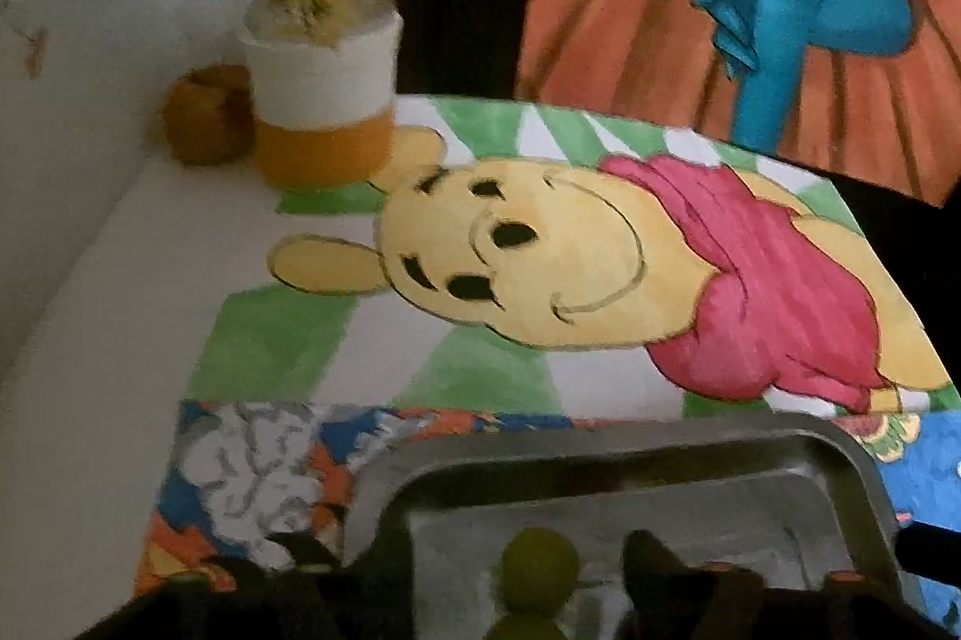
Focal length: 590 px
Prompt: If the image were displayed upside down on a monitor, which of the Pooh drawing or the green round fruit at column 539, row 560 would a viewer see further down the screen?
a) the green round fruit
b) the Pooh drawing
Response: b

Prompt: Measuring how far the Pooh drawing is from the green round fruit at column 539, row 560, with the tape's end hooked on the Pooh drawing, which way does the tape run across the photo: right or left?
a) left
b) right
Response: a

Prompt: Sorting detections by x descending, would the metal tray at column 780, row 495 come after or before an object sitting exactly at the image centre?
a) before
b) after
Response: a

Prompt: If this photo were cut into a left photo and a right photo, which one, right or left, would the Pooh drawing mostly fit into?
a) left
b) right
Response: b

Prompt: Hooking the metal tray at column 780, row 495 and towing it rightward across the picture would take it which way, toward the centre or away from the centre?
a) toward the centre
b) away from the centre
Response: b

